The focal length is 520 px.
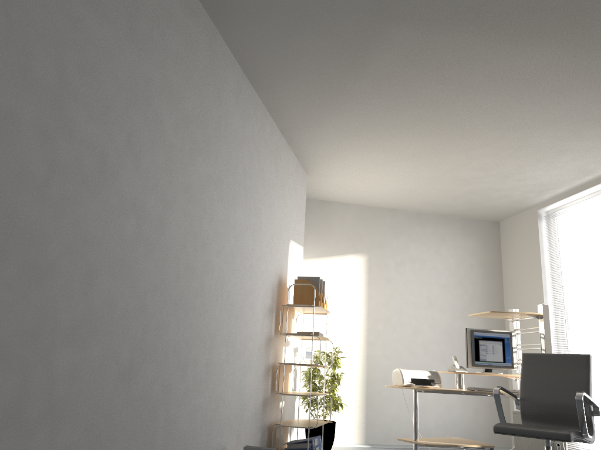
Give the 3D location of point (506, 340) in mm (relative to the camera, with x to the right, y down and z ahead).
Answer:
(2015, 1135, 5098)

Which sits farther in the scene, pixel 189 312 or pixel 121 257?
pixel 189 312

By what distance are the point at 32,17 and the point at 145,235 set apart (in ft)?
3.55

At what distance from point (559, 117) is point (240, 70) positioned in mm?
2687

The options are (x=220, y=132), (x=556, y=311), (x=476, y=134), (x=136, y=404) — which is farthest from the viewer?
(x=556, y=311)

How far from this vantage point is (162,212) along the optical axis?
272 cm

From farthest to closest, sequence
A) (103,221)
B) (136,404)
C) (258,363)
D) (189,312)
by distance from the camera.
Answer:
(258,363)
(189,312)
(136,404)
(103,221)

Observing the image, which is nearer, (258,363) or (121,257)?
(121,257)

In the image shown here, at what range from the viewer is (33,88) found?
185 cm

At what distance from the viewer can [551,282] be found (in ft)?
20.9

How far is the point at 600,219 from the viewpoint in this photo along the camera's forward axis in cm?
562

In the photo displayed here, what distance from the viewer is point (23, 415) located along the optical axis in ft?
5.83

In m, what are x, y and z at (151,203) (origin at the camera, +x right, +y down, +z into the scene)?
(-0.75, -0.11, 2.62)

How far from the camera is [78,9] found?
2098 millimetres

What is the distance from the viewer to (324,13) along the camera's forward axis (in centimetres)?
327

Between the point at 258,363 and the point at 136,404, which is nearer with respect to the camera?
the point at 136,404

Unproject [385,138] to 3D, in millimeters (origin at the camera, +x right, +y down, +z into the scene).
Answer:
(811, -822, 4945)

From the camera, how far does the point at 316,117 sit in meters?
4.61

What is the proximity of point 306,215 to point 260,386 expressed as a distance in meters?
2.90

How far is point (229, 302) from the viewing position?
3.62 m

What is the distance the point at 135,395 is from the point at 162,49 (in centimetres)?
176

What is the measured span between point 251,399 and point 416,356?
124 inches

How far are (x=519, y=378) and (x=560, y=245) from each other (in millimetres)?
1852
